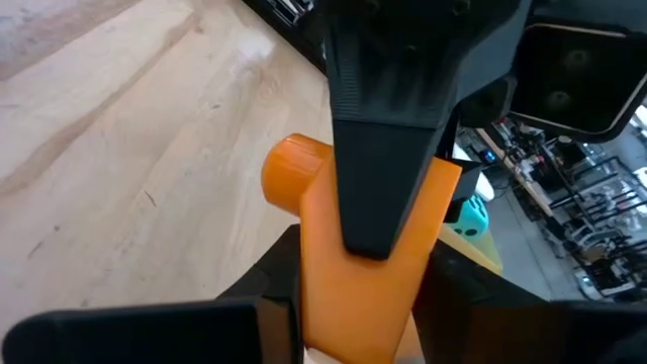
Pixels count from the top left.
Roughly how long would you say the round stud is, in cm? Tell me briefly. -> It comes to about 2.4 centimeters.
